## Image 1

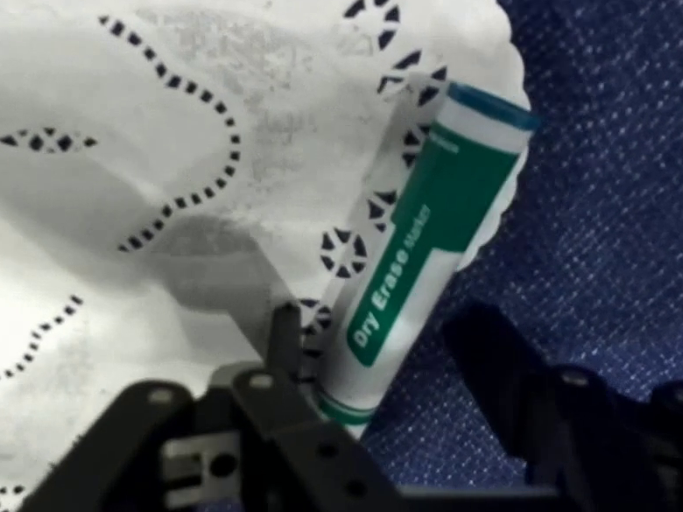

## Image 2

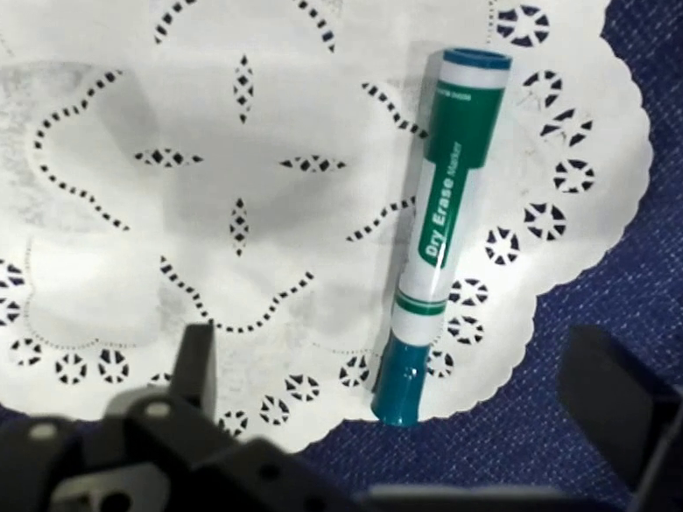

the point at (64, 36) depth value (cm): 18.2
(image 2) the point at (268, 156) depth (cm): 20.4
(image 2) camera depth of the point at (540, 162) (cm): 21.9
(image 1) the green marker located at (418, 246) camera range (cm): 14.1
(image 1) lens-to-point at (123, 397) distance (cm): 11.4
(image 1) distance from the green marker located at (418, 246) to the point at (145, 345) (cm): 7.2
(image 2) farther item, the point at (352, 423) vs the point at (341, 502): point at (352, 423)
